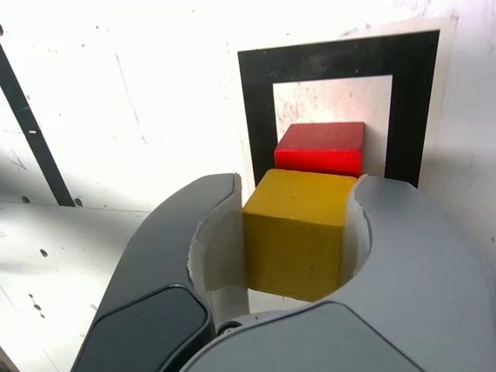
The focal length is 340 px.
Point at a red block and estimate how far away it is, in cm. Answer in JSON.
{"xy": [325, 148], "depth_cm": 16.1}
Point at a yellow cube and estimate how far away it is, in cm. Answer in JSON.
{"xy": [292, 239], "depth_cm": 12.3}
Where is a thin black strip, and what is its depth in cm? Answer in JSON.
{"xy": [39, 148], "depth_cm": 27.4}
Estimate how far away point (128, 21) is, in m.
0.195
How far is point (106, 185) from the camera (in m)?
0.271
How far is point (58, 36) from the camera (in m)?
0.214
